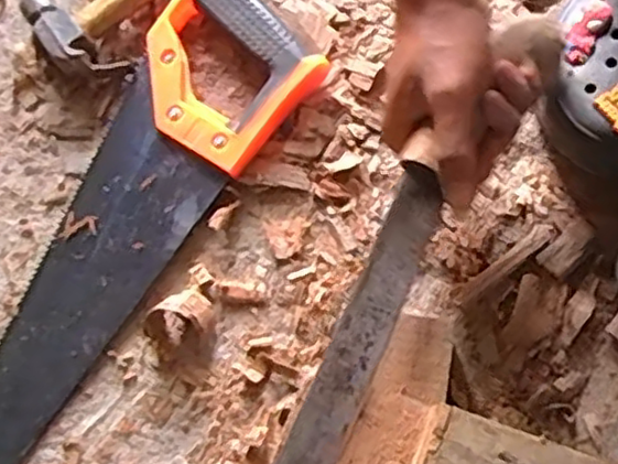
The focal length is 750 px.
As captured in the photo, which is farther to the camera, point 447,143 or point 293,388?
point 293,388

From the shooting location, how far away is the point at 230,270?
1.585 ft

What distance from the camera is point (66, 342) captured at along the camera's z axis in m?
0.477

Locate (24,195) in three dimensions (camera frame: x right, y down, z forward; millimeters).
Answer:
(-186, -24, 522)

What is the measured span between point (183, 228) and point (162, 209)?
1.9 cm

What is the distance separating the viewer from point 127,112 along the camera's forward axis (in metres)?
0.523

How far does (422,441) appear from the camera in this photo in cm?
37.1

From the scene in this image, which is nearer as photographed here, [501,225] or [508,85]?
[508,85]

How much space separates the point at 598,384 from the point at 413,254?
14.3 centimetres

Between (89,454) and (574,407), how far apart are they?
0.285 metres

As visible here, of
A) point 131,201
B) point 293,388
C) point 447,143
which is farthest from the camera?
point 131,201

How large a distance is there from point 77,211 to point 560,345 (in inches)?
12.45

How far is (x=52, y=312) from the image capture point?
1.586ft

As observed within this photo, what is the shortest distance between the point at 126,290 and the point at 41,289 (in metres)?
0.055

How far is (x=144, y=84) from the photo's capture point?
1.733 ft

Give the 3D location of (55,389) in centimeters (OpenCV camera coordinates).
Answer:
(-15.0, 9.4, 47.0)

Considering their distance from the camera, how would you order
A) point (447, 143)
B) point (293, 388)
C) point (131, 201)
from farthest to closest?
1. point (131, 201)
2. point (293, 388)
3. point (447, 143)

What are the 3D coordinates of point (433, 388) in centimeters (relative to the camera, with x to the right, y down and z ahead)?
(6.9, 8.5, 40.5)

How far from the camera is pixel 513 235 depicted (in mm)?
466

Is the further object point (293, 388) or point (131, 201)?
point (131, 201)

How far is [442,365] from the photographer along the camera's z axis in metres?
0.409

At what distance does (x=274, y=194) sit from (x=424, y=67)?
0.486ft

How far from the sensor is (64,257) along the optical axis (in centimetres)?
49.5
